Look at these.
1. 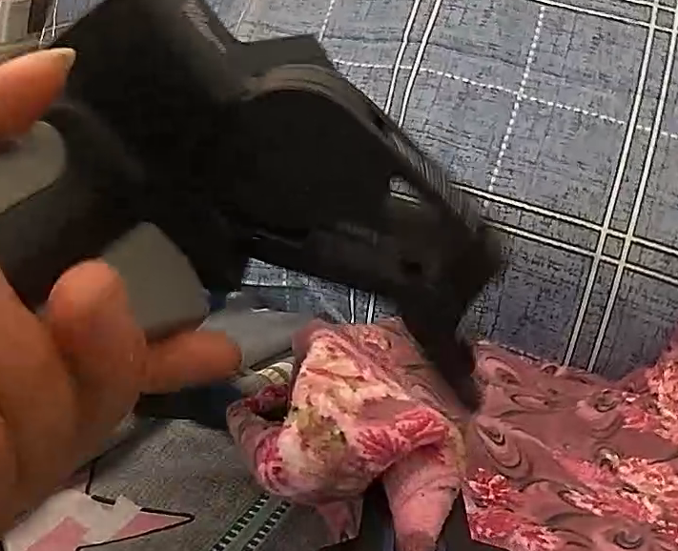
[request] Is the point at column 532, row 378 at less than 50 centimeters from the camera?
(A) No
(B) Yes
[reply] (B) Yes
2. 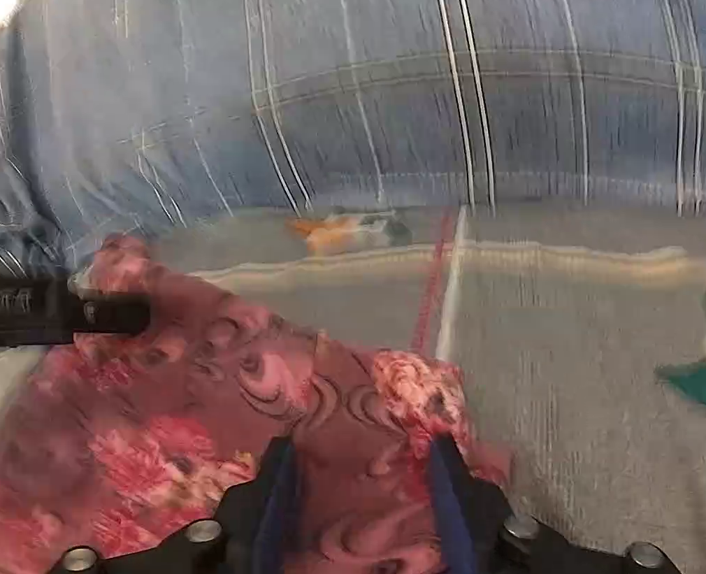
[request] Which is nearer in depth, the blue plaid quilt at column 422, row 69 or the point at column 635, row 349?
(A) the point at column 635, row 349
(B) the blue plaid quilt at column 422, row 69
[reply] (A) the point at column 635, row 349
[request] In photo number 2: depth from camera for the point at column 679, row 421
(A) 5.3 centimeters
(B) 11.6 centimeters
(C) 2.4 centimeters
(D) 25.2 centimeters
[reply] (B) 11.6 centimeters
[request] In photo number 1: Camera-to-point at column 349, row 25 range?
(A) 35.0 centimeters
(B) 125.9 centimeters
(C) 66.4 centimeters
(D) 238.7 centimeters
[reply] (A) 35.0 centimeters
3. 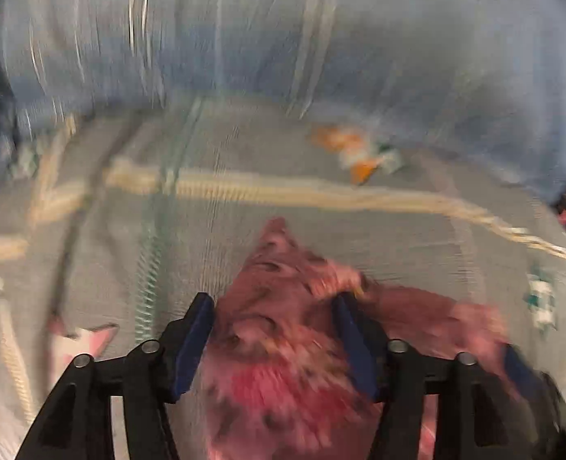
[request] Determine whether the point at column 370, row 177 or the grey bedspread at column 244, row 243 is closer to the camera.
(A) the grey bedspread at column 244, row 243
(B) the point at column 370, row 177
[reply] (A) the grey bedspread at column 244, row 243
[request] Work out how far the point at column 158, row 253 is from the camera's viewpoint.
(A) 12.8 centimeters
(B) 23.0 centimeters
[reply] (A) 12.8 centimeters
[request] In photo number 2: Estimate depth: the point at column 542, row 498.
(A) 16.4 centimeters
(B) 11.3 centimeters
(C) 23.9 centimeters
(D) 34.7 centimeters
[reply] (B) 11.3 centimeters
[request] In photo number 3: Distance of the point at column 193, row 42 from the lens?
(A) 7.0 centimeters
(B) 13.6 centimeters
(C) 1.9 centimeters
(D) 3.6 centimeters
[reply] (B) 13.6 centimeters
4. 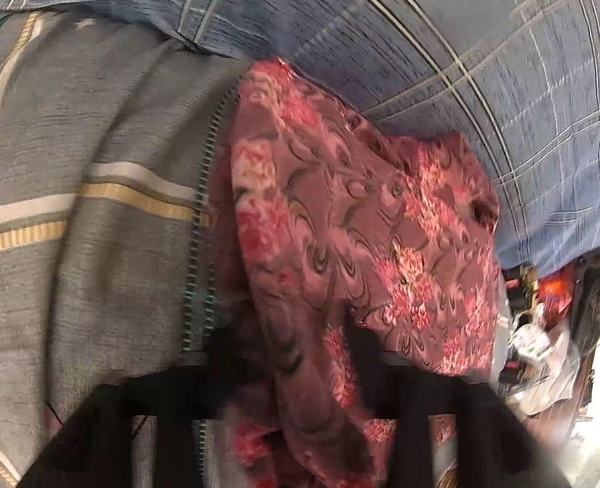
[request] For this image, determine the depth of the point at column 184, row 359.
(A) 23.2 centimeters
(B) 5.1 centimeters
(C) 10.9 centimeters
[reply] (C) 10.9 centimeters
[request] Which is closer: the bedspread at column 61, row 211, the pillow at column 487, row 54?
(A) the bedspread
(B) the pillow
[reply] (A) the bedspread
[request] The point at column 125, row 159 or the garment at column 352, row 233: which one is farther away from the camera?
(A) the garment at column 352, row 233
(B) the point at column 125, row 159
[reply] (A) the garment at column 352, row 233
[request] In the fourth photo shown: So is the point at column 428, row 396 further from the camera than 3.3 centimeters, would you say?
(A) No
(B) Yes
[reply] (B) Yes
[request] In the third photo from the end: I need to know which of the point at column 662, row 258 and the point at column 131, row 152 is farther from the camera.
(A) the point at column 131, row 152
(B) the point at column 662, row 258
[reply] (A) the point at column 131, row 152
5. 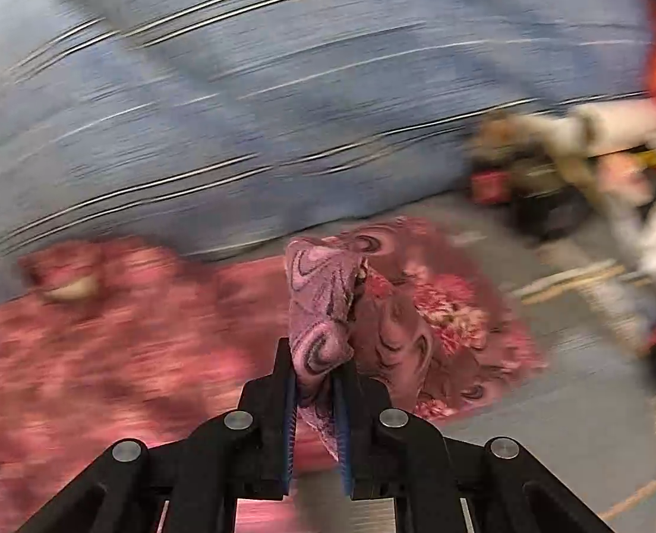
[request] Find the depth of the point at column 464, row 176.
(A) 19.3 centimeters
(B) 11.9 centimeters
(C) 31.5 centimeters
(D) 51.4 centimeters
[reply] (C) 31.5 centimeters
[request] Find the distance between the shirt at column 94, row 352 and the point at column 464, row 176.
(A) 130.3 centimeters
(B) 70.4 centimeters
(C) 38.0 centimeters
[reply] (C) 38.0 centimeters
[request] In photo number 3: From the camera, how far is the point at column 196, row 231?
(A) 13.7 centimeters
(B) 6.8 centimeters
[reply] (A) 13.7 centimeters
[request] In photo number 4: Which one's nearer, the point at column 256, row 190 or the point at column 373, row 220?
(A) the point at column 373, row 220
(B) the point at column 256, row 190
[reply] (B) the point at column 256, row 190
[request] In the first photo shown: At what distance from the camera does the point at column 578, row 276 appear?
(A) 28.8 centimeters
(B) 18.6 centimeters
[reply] (A) 28.8 centimeters
